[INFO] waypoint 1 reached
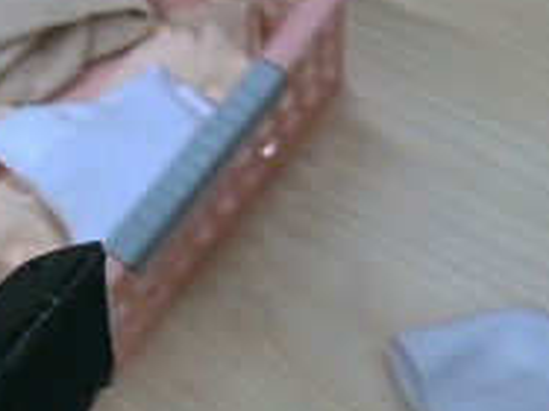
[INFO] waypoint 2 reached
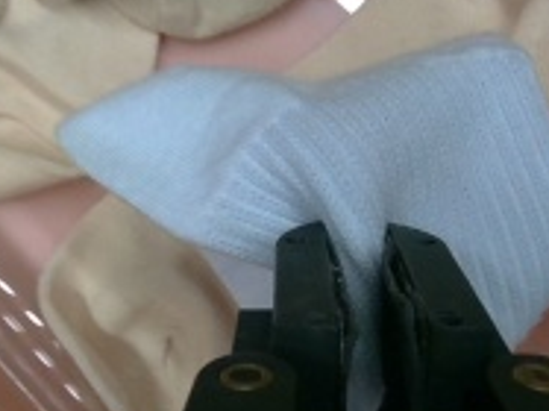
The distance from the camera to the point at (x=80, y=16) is 17.4 cm.
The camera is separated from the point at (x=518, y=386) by 6.7 cm.
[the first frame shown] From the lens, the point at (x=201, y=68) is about 30.1 cm away.
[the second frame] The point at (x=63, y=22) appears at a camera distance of 17.3 cm.
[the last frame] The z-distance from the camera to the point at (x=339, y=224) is 10.9 cm.
